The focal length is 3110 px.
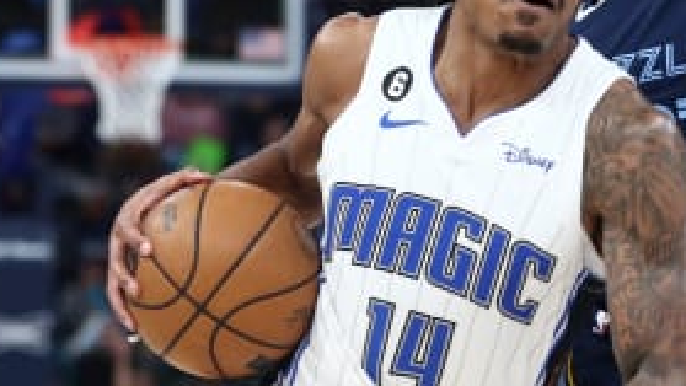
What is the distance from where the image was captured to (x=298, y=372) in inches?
225

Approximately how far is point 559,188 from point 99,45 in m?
9.07

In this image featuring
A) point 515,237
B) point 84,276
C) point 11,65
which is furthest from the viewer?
point 84,276

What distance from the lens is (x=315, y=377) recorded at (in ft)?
18.6

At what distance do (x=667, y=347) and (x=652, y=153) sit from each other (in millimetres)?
352

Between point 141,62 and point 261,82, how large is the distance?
568mm

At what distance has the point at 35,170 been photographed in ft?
49.5

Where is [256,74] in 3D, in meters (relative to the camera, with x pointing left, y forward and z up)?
(0.40, 14.49, 0.55)

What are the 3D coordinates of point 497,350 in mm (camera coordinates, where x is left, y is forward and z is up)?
(-277, 5565, -282)

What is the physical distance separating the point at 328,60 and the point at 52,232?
29.8 ft

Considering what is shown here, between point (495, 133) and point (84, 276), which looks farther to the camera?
point (84, 276)

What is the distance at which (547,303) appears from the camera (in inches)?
220

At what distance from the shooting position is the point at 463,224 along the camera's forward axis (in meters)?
5.55

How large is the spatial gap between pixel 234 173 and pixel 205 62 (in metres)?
8.59

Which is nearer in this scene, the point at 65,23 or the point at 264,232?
the point at 264,232

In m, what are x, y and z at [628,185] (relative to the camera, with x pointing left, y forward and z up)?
(-0.50, 5.44, 0.01)

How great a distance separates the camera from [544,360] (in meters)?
5.64

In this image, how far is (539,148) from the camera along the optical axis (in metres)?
5.59

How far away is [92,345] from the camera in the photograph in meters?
16.8

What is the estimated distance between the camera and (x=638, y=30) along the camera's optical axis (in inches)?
240

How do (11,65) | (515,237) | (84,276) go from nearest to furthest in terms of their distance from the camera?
1. (515,237)
2. (11,65)
3. (84,276)

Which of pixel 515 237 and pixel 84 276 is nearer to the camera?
pixel 515 237

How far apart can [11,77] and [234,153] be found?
3127mm
